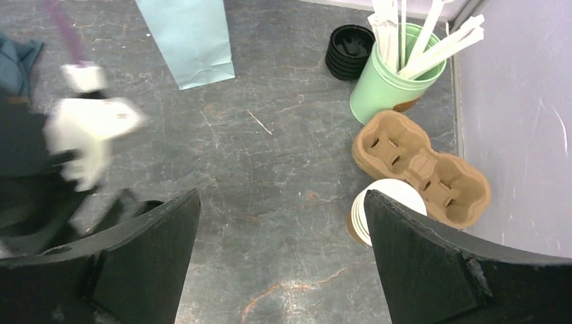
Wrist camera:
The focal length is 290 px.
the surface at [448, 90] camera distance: 58.7 cm.
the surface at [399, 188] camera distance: 38.1 cm.
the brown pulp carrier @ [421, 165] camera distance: 44.8 cm.
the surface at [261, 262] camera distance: 47.0 cm.
